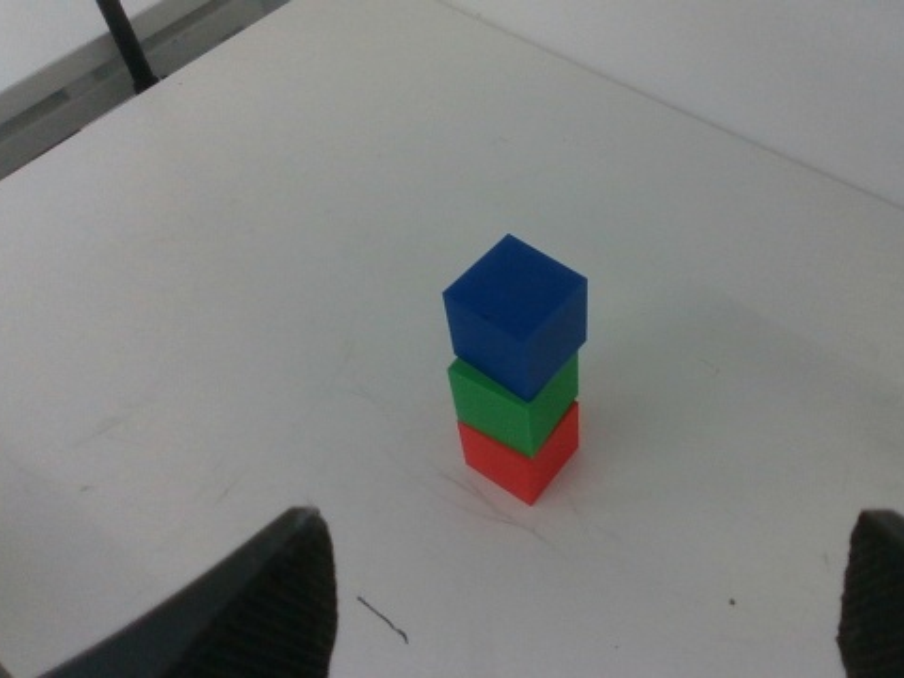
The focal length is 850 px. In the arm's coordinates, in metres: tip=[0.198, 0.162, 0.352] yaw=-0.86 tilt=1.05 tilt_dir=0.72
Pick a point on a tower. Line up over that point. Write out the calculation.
Tower: pixel (513, 379)
Spot straight below the gripper: below the picture
Offset right in the picture ≈ -0.027 m
Offset up in the picture ≈ 0.200 m
Picture right, in the arm's axes = (cos(yaw), sin(yaw)) = (cos(-0.86), sin(-0.86)) = (0.652, -0.758)
Picture up, in the arm's axes = (-sin(yaw), cos(yaw)) = (0.758, 0.652)
Move = offset right × picture right + offset up × picture up = -0.027 × (0.652, -0.758) + 0.200 × (0.758, 0.652) = (0.134, 0.151) m
Target = tip + move = (0.198, 0.162) + (0.134, 0.151) = (0.332, 0.313) m
Distance to move = √(0.134² + 0.151²) = 0.202 m
Already lined up (within 0.02 m)? 0.202 ≥ 0.02, so no
